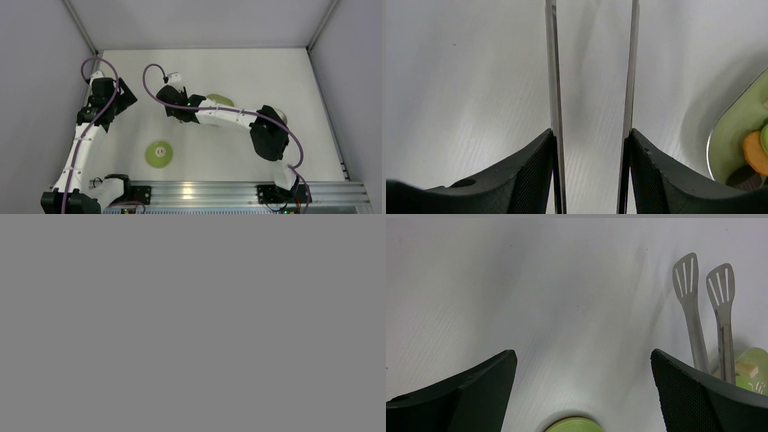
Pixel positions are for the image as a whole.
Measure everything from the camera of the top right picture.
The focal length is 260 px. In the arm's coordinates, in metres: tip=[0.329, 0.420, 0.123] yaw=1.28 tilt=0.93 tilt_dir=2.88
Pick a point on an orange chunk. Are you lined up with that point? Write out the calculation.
Orange chunk: pixel (758, 154)
Going straight down, the gripper lands at: (595, 124)
Error right in the image ~ 0.147 m
Error up in the image ~ -0.025 m
Image right, in the arm's axes = (cos(yaw), sin(yaw)) = (cos(1.28), sin(1.28)) = (0.287, 0.958)
Image up, in the arm's axes = (-sin(yaw), cos(yaw)) = (-0.958, 0.287)
Move = error right * image right + error up * image up = 0.147 * (0.287, 0.958) + (-0.025) * (-0.958, 0.287) = (0.066, 0.134) m
Target = tip + move = (0.329, 0.420) + (0.066, 0.134) = (0.395, 0.554) m
Distance to move = sqrt(0.066**2 + 0.134**2) = 0.149 m
Lined up (within 0.02 m)? 0.149 >= 0.02, so no
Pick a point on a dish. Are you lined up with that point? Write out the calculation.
Dish: pixel (728, 128)
Going straight down, the gripper lands at: (595, 124)
Error right in the image ~ 0.126 m
Error up in the image ~ -0.003 m
Image right, in the arm's axes = (cos(yaw), sin(yaw)) = (cos(1.28), sin(1.28)) = (0.287, 0.958)
Image up, in the arm's axes = (-sin(yaw), cos(yaw)) = (-0.958, 0.287)
Move = error right * image right + error up * image up = 0.126 * (0.287, 0.958) + (-0.003) * (-0.958, 0.287) = (0.039, 0.120) m
Target = tip + move = (0.329, 0.420) + (0.039, 0.120) = (0.368, 0.540) m
Distance to move = sqrt(0.039**2 + 0.120**2) = 0.126 m
Lined up (within 0.02 m)? 0.126 >= 0.02, so no
